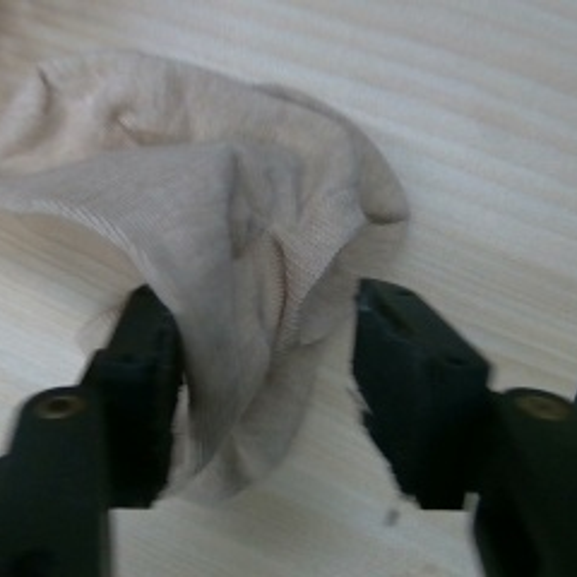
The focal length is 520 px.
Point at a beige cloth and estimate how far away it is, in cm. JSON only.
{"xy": [207, 167], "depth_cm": 13.5}
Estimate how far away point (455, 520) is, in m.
0.167
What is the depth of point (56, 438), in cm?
6.3
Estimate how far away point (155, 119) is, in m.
0.166
